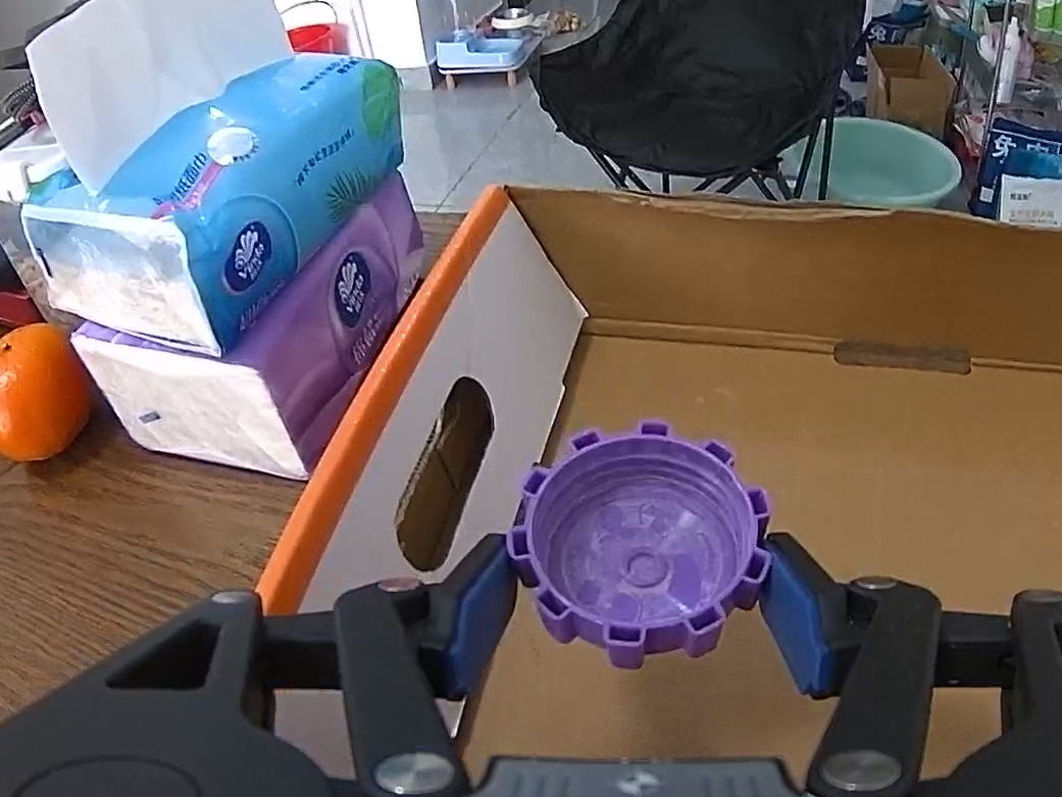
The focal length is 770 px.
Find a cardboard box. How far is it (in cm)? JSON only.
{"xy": [908, 85], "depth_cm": 182.8}
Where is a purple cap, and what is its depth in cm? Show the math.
Pixel: (636, 537)
Endpoints: (521, 501), (759, 588)
Span in pixels = √((759 − 521)² + (588 − 501)²) = 253 px
Physical span ≈ 5.0 cm
Depth = focal length × physical span / span in pixels = 770 × 5.0 / 253 = 15.2 cm
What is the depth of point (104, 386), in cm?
25.3
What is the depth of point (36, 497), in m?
0.262
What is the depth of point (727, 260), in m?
0.288
